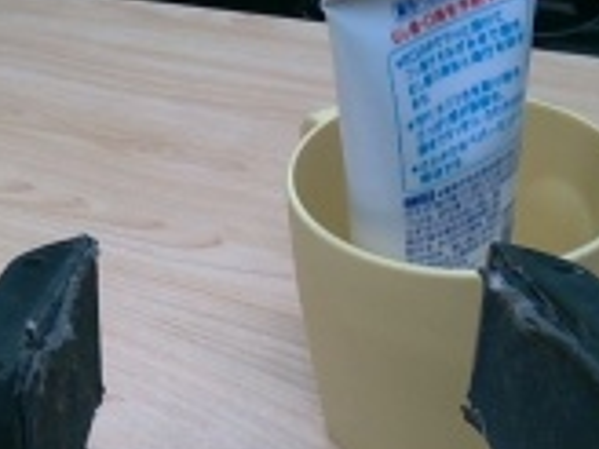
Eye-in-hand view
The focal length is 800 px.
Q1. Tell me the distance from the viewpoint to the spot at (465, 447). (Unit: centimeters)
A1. Close to 21.5 cm.

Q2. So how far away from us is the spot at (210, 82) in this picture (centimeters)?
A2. Approximately 48.6 cm.

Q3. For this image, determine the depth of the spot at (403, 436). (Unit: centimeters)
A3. 21.7 cm or so.

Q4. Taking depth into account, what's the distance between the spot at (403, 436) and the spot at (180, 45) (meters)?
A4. Straight line: 0.379 m.

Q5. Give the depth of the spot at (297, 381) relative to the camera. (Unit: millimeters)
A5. Somewhere near 284 mm.

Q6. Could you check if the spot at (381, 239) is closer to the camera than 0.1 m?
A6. No.

